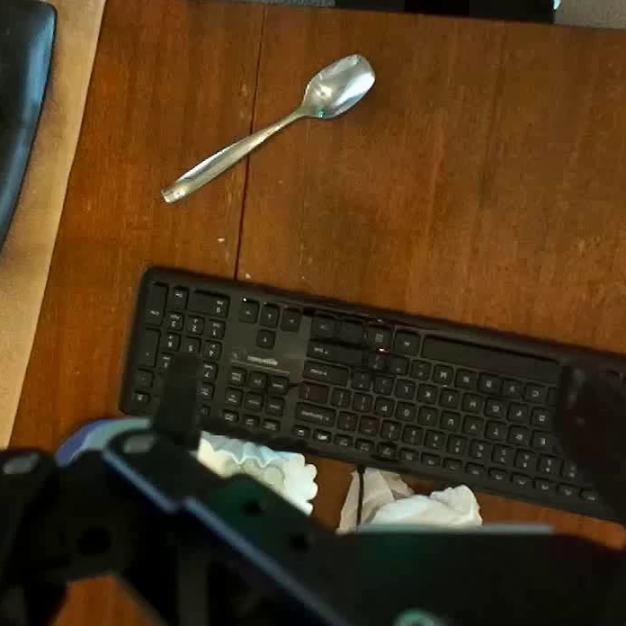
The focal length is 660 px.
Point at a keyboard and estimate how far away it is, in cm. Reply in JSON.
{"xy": [376, 388], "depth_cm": 57.1}
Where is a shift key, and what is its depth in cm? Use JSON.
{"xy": [316, 415], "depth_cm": 58.2}
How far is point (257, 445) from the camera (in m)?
0.599
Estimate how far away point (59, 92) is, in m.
0.592
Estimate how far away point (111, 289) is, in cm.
61.5
